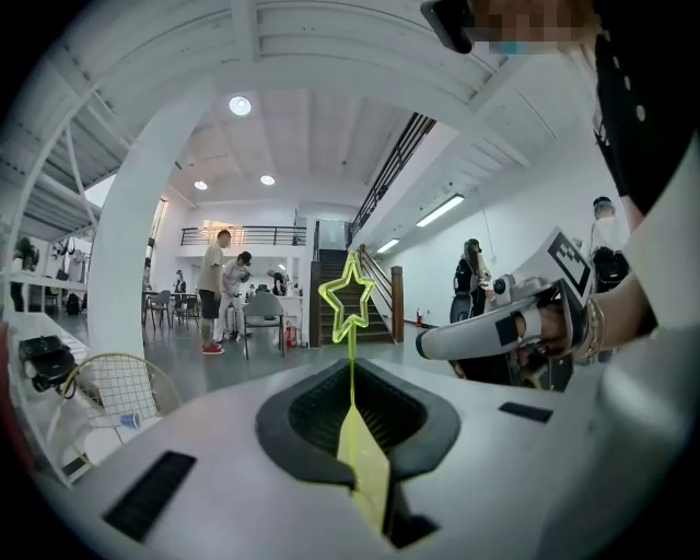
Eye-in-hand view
At what distance from the camera does pixel (225, 188) appear in m? Number only.
=> 5.16
From the camera, how far is the stairs at (373, 322) in m? Number only.
=> 3.09
camera to pixel (310, 195) longer than camera to pixel (468, 224)?
=> Yes
Who's farther from the camera here, pixel (267, 306) or pixel (426, 252)?
=> pixel (426, 252)
Tell me the distance between the stairs at (373, 322) and pixel (225, 188). (Unit: m) Number only.
=> 7.31
How far does pixel (413, 293) lie from the point of view of this shot in m? Number only.
=> 4.25
